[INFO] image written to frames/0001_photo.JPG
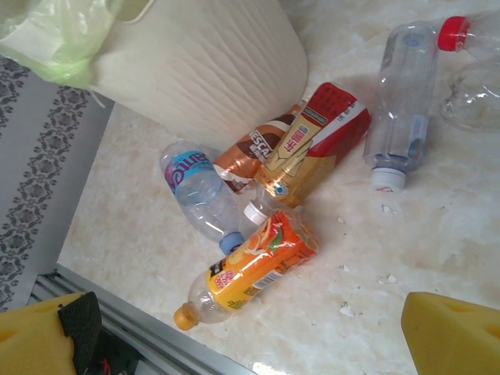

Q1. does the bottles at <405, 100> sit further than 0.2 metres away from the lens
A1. Yes

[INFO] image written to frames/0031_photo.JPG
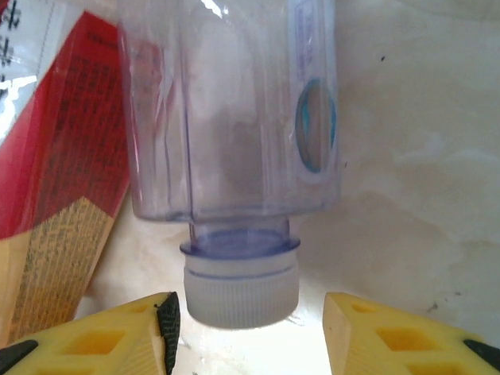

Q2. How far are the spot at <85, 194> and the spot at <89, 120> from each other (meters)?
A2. 0.027 metres

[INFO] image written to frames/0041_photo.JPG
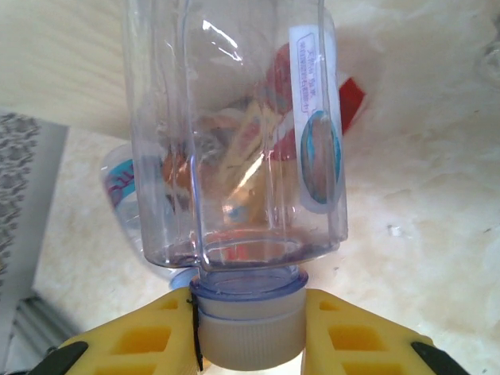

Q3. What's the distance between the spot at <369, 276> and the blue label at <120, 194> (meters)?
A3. 0.250 metres

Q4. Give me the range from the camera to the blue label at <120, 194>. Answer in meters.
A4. 0.326 metres

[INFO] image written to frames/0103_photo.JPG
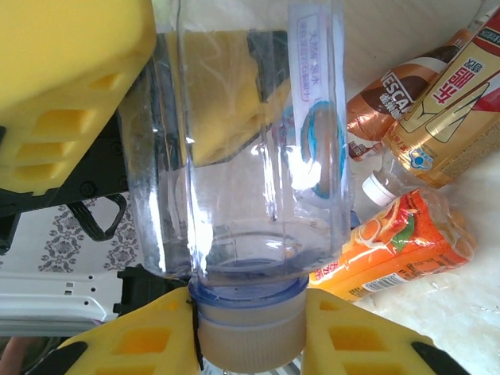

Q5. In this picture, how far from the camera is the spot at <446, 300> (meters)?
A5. 0.247 metres

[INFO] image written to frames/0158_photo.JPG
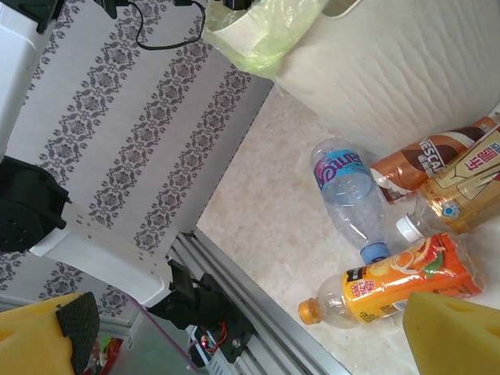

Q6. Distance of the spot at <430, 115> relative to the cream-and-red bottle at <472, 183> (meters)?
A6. 0.097 metres

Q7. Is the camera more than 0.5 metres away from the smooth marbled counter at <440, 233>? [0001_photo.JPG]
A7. No

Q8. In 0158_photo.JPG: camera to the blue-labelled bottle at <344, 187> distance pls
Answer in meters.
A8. 0.414 metres

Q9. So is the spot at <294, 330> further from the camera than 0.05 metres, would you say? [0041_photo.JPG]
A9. Yes

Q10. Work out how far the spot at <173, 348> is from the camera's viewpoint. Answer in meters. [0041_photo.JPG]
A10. 0.061 metres

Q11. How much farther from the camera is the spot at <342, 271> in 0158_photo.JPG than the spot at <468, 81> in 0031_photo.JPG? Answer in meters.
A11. 0.347 metres

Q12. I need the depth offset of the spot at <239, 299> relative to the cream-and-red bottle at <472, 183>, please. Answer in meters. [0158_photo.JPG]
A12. 0.270 metres

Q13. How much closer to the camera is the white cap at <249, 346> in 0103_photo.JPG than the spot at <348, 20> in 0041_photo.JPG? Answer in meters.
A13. 0.199 metres

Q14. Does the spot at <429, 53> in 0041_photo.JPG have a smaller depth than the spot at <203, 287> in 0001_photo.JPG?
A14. Yes

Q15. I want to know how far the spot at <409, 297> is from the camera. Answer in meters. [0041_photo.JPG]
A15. 0.204 metres

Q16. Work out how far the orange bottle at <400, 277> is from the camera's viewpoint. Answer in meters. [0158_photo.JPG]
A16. 0.312 metres

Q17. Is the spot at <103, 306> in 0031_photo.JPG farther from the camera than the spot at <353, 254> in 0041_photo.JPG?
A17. No

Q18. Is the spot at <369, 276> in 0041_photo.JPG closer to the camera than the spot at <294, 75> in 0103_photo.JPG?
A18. No

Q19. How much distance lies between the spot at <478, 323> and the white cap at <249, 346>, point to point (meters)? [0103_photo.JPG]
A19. 0.236 metres

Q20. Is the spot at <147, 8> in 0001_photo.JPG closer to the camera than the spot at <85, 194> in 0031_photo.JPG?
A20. No

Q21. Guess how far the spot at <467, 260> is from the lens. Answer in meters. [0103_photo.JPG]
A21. 0.215 metres

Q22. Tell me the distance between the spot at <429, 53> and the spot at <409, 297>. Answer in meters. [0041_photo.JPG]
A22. 0.172 metres

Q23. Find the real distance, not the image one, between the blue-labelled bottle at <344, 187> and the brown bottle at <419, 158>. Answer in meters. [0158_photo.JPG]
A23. 0.096 metres

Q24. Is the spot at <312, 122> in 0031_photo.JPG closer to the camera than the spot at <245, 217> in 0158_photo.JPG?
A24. Yes

